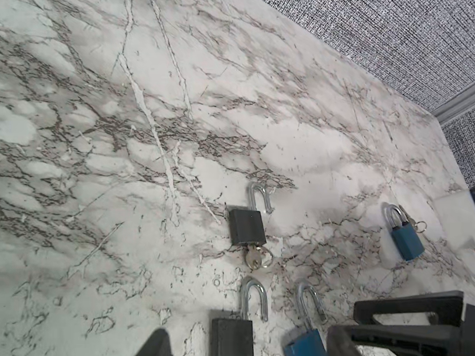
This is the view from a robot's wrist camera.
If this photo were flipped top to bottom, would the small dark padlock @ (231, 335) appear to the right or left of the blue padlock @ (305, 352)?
left
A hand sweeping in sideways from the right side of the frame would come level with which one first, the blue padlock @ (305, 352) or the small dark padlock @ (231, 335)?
the blue padlock
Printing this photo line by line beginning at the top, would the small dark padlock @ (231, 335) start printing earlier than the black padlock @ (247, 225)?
no
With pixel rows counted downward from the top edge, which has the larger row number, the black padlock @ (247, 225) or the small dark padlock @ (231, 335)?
the small dark padlock
